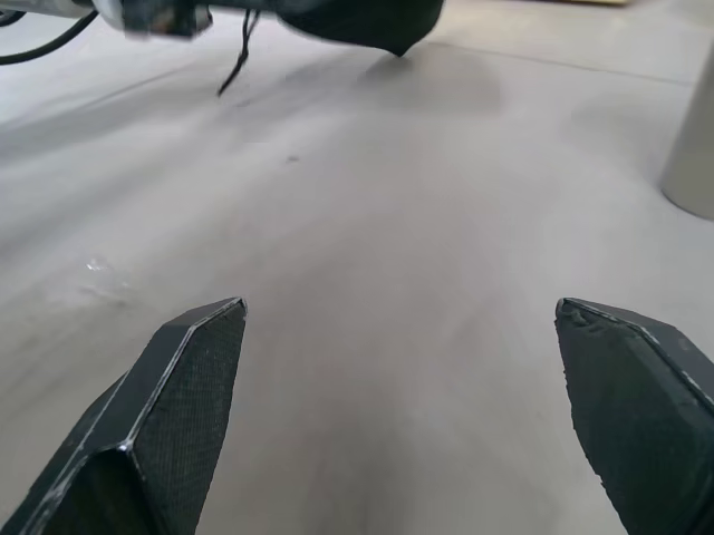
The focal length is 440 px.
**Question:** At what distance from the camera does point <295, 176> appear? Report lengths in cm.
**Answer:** It's about 22.2 cm away.

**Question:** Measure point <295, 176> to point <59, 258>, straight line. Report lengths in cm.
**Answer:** Just about 11.1 cm.

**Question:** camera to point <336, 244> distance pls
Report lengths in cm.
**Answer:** About 18.2 cm from the camera.

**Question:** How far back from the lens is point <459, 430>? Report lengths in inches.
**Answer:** Approximately 4.7 in.

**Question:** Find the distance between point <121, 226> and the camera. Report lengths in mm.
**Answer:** It's 199 mm away.

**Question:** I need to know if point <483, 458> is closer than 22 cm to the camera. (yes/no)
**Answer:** Yes.

